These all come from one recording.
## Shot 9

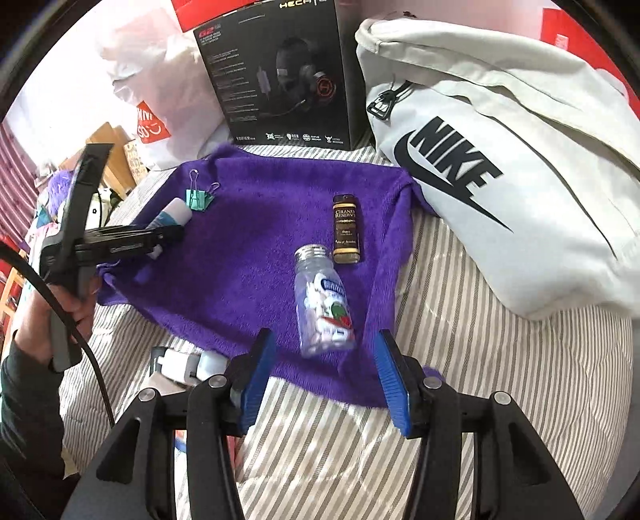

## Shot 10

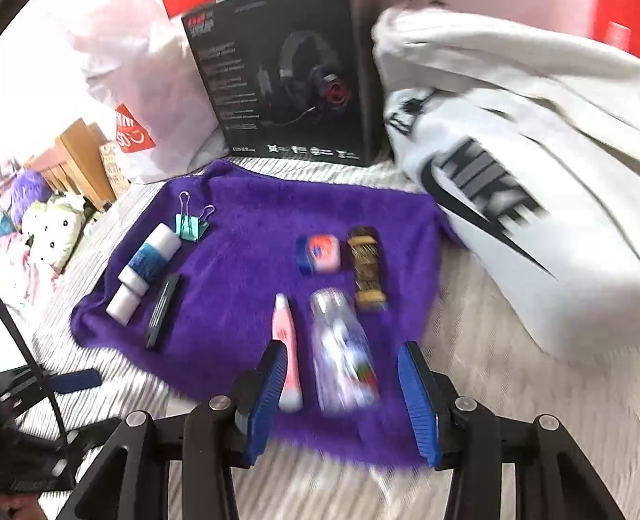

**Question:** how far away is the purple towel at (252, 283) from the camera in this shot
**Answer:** 25.4 cm

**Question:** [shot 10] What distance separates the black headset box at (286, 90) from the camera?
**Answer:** 28.4 cm

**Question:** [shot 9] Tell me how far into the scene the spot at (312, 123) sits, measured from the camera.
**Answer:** 29.2 cm

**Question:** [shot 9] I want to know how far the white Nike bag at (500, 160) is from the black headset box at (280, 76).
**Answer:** 27.1 cm

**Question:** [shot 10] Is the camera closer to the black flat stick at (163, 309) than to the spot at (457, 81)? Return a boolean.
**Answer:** False

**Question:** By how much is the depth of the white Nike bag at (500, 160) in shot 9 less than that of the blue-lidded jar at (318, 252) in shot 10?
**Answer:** 11.1 cm

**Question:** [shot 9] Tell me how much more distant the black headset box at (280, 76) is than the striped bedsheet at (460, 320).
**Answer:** 5.8 cm

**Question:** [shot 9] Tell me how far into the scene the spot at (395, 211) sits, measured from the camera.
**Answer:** 20.5 cm

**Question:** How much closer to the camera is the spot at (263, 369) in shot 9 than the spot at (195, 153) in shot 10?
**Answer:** 29.2 cm

